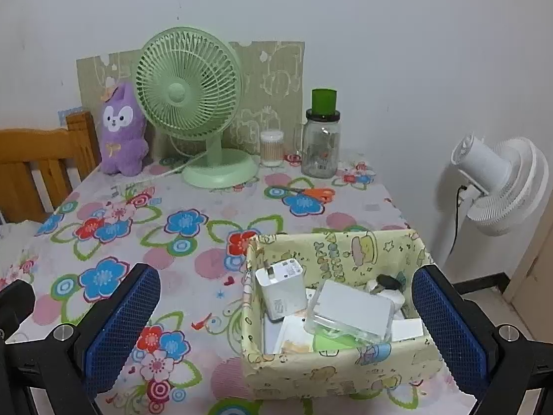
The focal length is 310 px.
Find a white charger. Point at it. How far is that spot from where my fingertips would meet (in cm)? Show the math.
Where the fingertips would meet: at (287, 264), depth ≈ 12.9 cm
White charger: at (282, 293), depth ≈ 29.4 cm
Ahead = object depth − fingertip depth = 29.4 − 12.9 = 16.5 cm
Right of the fingertips ≈ -0.4 cm
Down from the fingertips ≈ 7.8 cm
Total distance = √(ahead² + right² + down²) = √(16.5² + (-0.4)² + 7.8²) = 18.3 cm
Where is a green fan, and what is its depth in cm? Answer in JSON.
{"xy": [193, 108], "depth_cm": 49.7}
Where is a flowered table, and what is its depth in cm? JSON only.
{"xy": [188, 236], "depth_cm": 47.3}
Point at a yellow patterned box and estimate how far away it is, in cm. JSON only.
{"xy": [339, 374], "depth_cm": 20.4}
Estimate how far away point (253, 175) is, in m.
0.662
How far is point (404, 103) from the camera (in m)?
0.743
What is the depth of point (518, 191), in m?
0.574
